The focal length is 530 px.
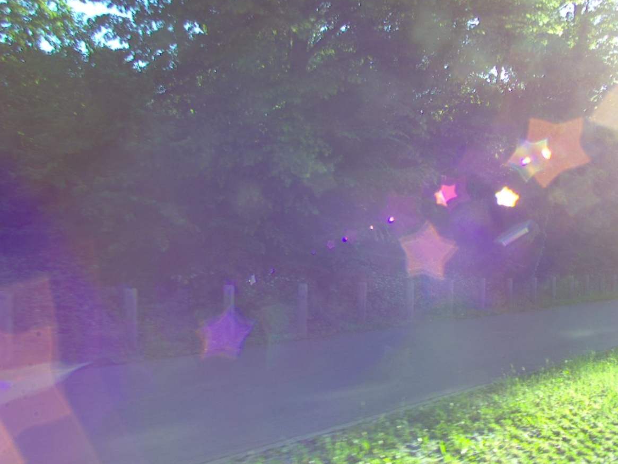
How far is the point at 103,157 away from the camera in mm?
9238

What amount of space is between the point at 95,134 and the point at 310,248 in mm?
4488

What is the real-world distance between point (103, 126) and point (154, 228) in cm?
177

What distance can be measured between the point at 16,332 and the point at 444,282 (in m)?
10.3

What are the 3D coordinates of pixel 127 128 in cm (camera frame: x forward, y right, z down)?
(821, -284, -155)

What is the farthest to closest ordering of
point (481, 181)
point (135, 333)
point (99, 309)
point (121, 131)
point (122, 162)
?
point (481, 181) > point (122, 162) > point (121, 131) > point (99, 309) > point (135, 333)

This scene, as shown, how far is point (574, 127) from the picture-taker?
16523 millimetres

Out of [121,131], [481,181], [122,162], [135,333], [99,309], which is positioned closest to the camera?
[135,333]

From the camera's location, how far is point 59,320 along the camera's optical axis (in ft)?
24.0

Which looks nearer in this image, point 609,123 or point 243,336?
point 243,336

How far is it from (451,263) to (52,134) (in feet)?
36.6

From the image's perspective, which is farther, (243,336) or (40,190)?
(40,190)

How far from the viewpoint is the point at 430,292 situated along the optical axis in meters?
13.2

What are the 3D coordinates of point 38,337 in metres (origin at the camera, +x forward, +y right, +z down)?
(6.78, -3.57, 1.34)

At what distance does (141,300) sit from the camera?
867 cm

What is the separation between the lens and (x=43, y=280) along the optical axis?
25.1ft

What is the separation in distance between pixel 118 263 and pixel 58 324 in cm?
199

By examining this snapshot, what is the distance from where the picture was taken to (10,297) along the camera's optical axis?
6947 mm

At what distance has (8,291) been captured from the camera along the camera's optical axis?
6866 mm

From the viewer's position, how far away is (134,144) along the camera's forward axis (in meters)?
7.60

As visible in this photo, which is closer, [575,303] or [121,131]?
[121,131]

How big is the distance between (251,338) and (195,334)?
0.91 m

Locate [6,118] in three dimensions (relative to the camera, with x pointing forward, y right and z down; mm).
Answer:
(9348, -5432, -1946)
